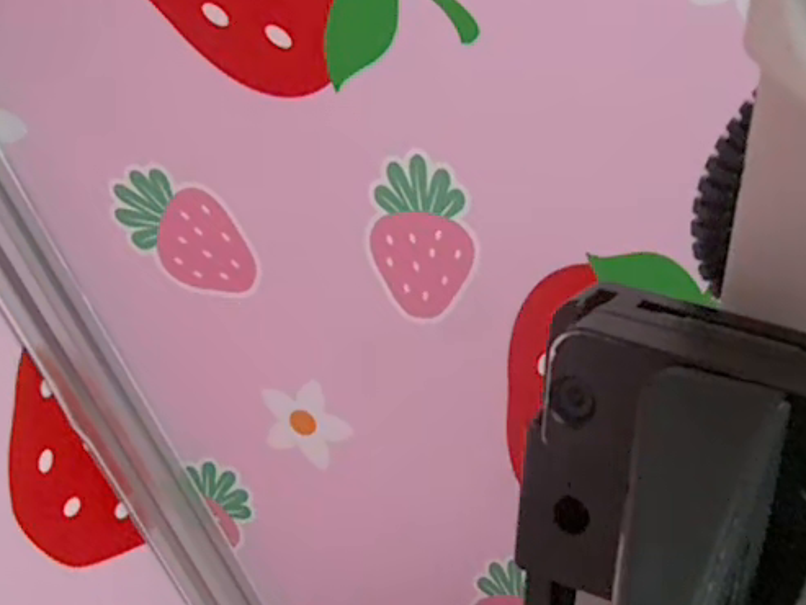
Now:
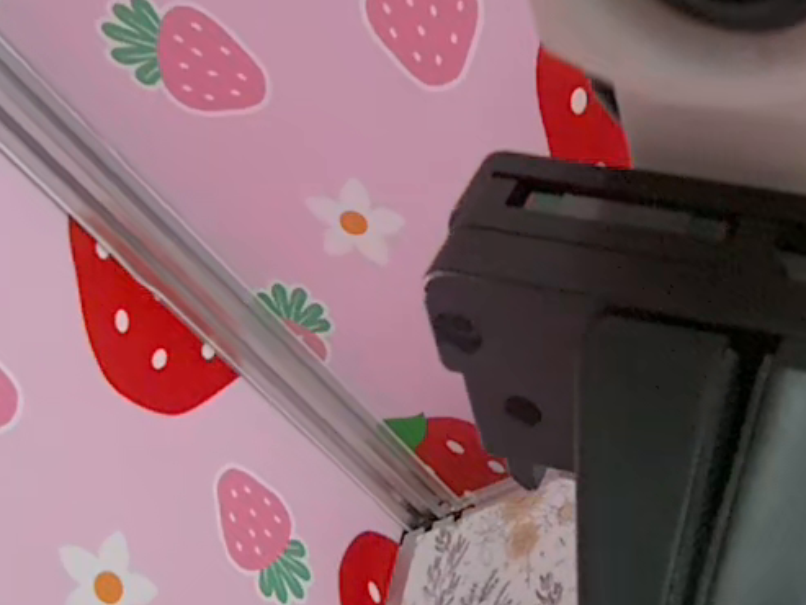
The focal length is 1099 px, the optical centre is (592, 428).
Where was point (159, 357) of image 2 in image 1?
[72, 505]
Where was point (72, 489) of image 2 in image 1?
out of view
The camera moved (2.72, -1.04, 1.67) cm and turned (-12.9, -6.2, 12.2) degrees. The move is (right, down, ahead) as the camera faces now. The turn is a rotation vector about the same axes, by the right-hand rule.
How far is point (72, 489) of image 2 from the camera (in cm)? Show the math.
In image 1: out of view, so can't triangulate
Depth ≈ 64.4 cm
